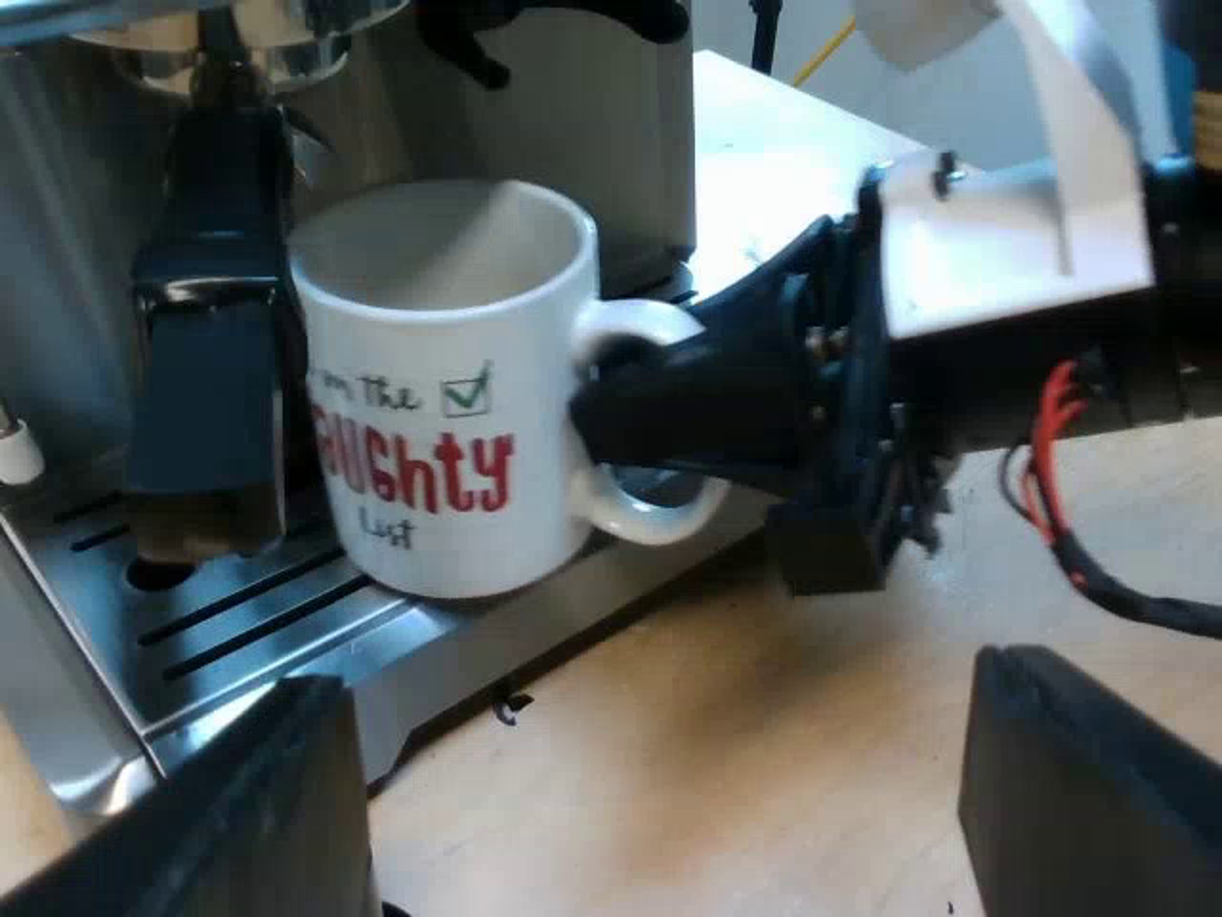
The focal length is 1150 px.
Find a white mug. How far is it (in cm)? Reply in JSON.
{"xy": [461, 319], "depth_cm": 27.0}
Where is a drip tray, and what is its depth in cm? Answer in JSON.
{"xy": [184, 644], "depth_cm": 31.5}
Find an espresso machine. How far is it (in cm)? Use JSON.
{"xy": [146, 142], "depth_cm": 31.7}
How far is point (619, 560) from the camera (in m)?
0.37
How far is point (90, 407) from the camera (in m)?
0.35
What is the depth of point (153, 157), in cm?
32.0
